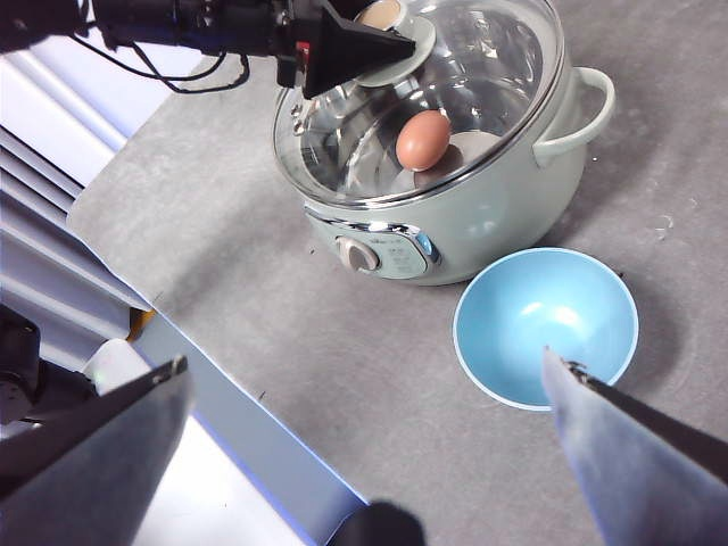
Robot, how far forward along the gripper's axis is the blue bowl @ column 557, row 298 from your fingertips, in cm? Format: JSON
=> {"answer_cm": 24.0}
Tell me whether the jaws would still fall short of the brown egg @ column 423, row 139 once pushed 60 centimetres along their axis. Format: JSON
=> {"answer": false}
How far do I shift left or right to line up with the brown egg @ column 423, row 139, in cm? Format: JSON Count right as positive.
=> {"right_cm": 4.4}
